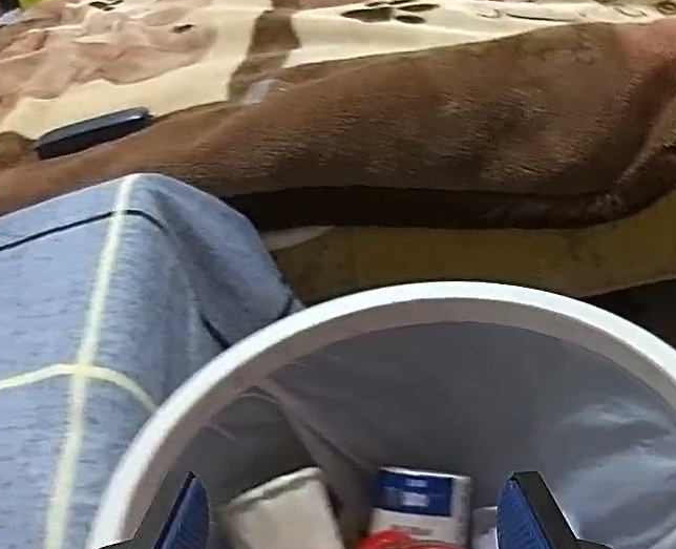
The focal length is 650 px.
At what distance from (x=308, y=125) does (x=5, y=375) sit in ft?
1.23

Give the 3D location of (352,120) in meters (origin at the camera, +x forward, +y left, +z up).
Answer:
(0.587, -0.013, 0.143)

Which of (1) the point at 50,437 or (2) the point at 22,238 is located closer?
(1) the point at 50,437

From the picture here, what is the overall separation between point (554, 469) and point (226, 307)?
0.924ft

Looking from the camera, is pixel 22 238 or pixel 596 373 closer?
pixel 596 373

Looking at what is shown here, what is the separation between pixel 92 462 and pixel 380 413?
0.441 feet

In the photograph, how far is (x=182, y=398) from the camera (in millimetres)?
259

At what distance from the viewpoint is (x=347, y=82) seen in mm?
617

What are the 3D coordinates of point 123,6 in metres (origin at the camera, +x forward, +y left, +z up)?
(1.379, 0.503, 0.638)

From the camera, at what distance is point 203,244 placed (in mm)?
471

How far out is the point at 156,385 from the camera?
1.034ft

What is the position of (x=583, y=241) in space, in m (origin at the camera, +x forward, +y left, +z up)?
(0.611, -0.242, 0.035)

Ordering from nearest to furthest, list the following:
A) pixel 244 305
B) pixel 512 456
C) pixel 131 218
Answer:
pixel 512 456 < pixel 131 218 < pixel 244 305

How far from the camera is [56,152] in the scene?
2.332ft

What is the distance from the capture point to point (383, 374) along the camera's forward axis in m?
0.29

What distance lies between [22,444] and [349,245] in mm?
401

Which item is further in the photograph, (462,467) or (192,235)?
(192,235)

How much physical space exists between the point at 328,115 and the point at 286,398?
14.45 inches

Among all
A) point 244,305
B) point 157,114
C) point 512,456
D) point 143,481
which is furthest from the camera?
point 157,114

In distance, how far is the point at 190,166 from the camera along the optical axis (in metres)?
0.58

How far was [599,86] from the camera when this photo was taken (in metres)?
0.59

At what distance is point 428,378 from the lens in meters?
0.29

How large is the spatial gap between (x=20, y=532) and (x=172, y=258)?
0.23 metres
